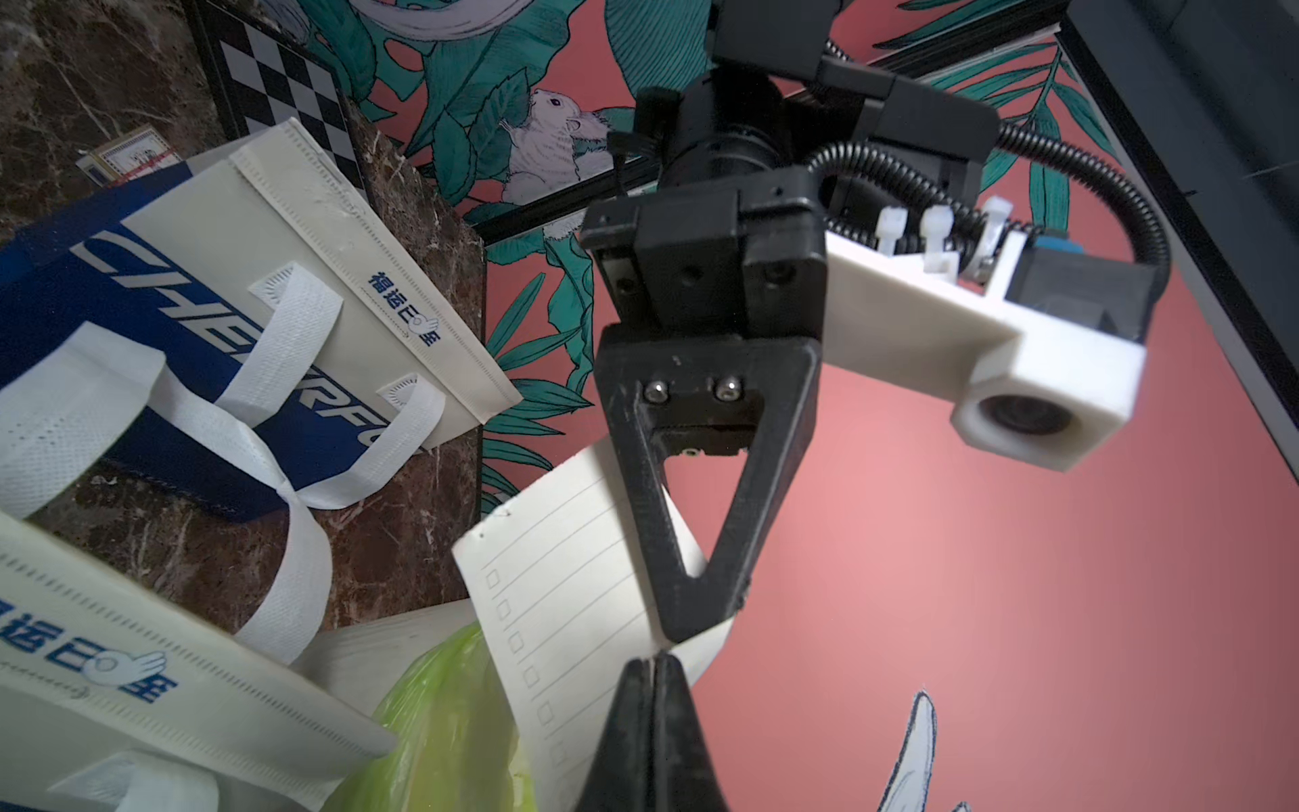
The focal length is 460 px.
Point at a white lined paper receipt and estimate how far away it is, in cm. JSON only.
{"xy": [552, 570], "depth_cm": 13.2}
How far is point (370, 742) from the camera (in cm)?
16.9
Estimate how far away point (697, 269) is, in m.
0.123
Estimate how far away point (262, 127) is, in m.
0.443
